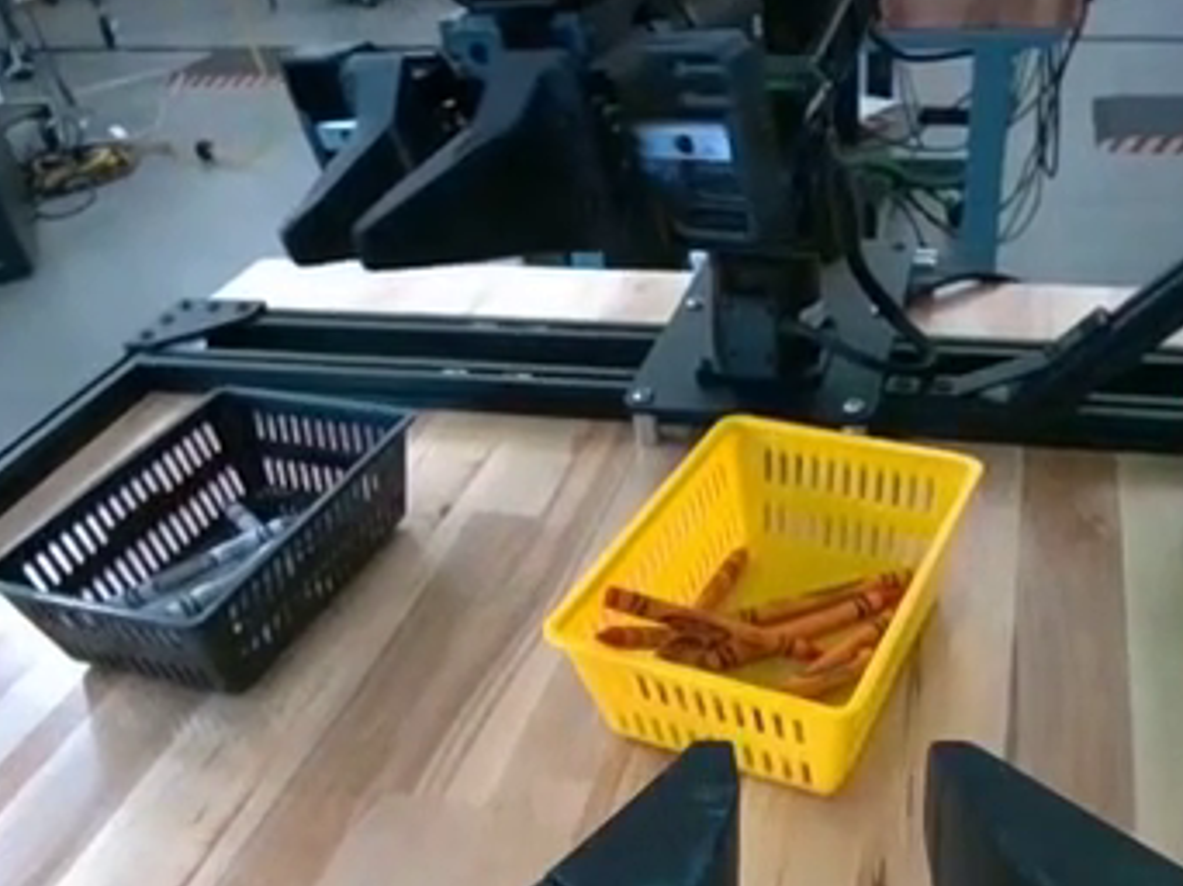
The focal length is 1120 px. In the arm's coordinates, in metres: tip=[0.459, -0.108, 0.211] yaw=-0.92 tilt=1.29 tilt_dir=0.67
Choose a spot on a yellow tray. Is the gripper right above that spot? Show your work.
Yellow tray: at (842, 507)
Spot straight below the gripper: below the picture
Offset right in the picture ≈ 0.020 m
Offset up in the picture ≈ 0.325 m
Picture right, in the arm's axes = (cos(yaw), sin(yaw)) = (cos(-0.92), sin(-0.92)) = (0.606, -0.796)
Picture up, in the arm's axes = (-sin(yaw), cos(yaw)) = (0.796, 0.606)
Move = offset right · picture right + offset up · picture up = 0.020 · (0.606, -0.796) + 0.325 · (0.796, 0.606) = (0.271, 0.181) m
Target = tip + move = (0.459, -0.108) + (0.271, 0.181) = (0.730, 0.073) m
Distance to move = √(0.271² + 0.181²) = 0.326 m
Lined up (within 0.02 m)? 0.326 ≥ 0.02, so no
